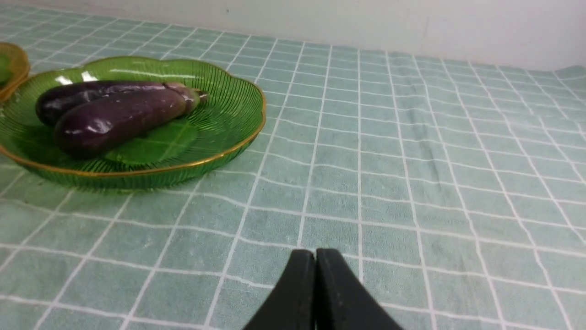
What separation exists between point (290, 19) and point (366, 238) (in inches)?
20.23

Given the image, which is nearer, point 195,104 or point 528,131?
point 195,104

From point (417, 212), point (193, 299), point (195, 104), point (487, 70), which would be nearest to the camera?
point (193, 299)

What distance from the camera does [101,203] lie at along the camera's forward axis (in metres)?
0.337

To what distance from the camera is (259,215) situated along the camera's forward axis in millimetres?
344

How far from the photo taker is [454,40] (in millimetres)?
718

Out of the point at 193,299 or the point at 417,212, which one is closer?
the point at 193,299

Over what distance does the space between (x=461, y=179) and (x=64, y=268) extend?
354 millimetres

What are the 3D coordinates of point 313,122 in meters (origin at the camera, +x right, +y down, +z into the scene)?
(0.014, -0.060, 0.494)

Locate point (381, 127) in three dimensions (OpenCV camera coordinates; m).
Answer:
(0.095, -0.054, 0.497)

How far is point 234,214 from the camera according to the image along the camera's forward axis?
0.340m

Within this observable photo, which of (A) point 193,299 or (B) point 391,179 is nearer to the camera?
(A) point 193,299

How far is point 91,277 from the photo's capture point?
27.7 centimetres

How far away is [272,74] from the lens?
604 mm

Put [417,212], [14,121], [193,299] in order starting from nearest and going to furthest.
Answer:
[193,299], [417,212], [14,121]

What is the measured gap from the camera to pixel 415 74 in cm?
65.1

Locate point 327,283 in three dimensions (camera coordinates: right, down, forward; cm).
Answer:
(0.6, 2.5, 9.4)

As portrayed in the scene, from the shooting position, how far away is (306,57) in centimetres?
67.3

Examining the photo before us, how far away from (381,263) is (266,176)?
13.6cm

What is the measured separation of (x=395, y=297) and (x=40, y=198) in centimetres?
28.5

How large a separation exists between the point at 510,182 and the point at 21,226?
1.430 ft

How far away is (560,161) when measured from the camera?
47.1 centimetres

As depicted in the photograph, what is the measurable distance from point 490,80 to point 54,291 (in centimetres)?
64.4
